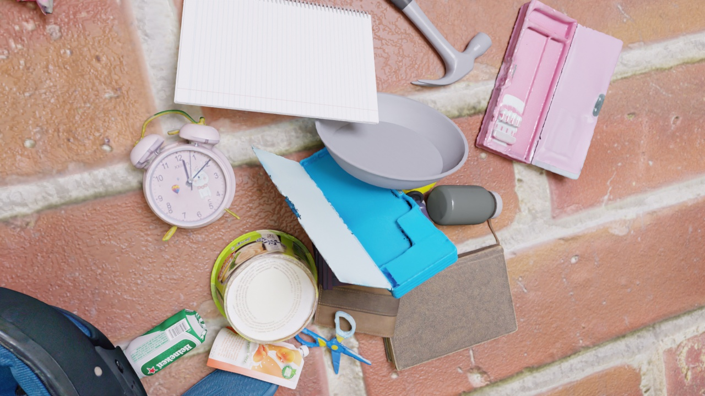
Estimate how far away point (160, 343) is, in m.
0.641
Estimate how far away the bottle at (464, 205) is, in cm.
74.9
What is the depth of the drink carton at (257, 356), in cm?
68.2
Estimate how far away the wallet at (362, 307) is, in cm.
72.8
